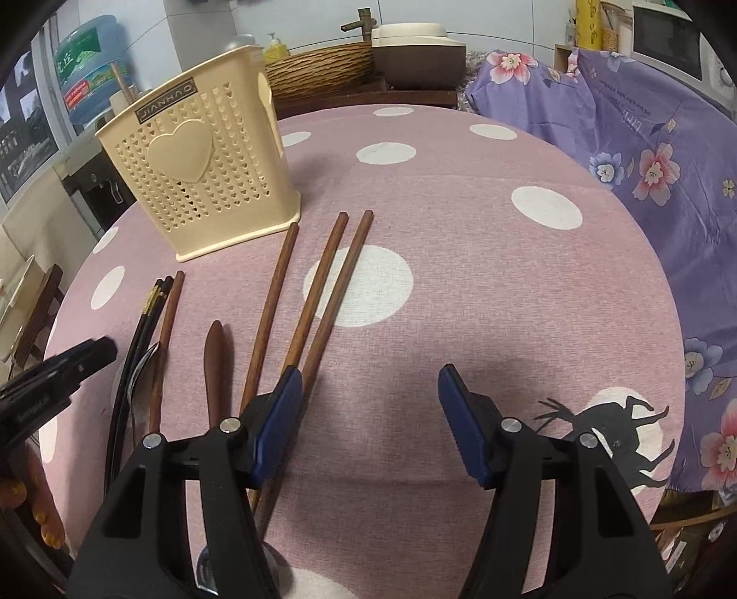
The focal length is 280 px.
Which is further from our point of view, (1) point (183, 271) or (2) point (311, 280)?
(1) point (183, 271)

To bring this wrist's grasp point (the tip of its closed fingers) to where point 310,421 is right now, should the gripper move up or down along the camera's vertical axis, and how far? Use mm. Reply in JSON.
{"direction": "down", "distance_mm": 26}

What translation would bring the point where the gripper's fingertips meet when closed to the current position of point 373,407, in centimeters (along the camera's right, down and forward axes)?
(0.1, 1.8, 0.4)

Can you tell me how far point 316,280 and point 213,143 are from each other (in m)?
0.13

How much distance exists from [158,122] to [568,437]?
31.9 cm

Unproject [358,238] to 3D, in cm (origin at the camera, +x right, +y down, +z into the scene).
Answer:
(-0.8, -4.3, 20.6)

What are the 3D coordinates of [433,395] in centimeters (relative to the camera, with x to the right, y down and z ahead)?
(3.2, 4.9, 13.3)

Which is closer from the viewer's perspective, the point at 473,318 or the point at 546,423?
the point at 546,423

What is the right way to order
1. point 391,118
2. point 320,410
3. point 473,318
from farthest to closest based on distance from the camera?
point 391,118 > point 473,318 > point 320,410

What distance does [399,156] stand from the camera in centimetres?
30.0

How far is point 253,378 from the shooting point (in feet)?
0.48

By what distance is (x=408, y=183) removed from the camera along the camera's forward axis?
0.26 metres

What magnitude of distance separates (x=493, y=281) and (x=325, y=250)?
119 mm

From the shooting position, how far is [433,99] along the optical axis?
571 millimetres

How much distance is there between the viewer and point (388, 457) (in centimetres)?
11.6

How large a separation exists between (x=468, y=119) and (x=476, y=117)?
0.02 meters

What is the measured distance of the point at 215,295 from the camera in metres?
0.20

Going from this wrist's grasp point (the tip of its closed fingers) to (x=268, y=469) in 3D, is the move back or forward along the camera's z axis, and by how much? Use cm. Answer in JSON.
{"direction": "back", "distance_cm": 6.1}

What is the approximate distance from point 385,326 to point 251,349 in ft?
0.28

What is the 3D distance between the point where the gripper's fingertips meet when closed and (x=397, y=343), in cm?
3.1

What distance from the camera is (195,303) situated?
0.20 metres

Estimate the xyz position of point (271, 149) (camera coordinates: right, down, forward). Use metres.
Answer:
(-0.073, -0.110, 0.182)

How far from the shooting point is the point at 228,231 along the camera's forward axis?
0.741 ft

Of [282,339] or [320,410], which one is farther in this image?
[282,339]

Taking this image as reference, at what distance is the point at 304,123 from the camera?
45.2cm

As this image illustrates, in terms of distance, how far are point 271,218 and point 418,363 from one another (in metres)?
0.17

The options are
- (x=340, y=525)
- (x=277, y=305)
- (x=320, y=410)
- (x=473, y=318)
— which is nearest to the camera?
(x=340, y=525)
